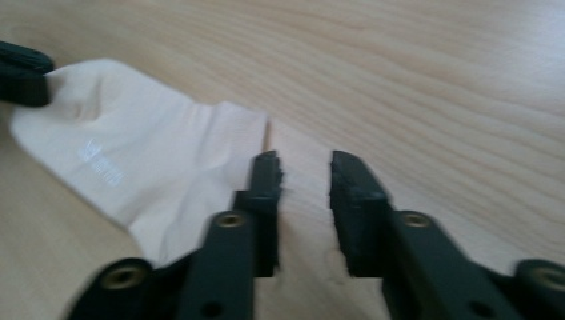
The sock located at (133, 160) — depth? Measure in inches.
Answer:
Somewhere near 6 in.
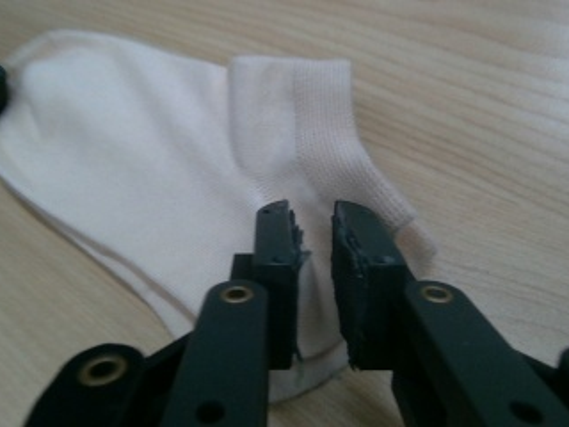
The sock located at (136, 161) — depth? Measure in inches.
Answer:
Somewhere near 5 in.
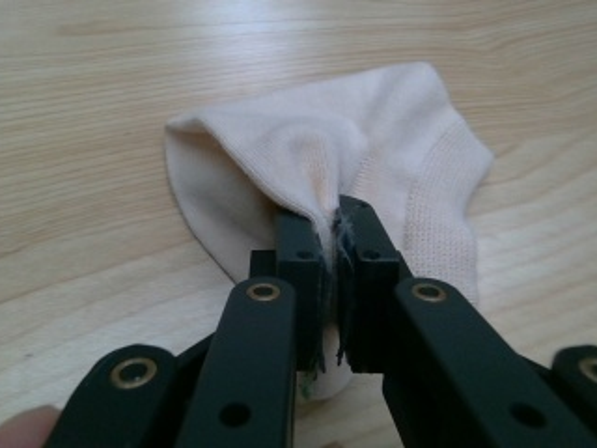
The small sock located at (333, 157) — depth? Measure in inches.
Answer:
Somewhere near 4 in.
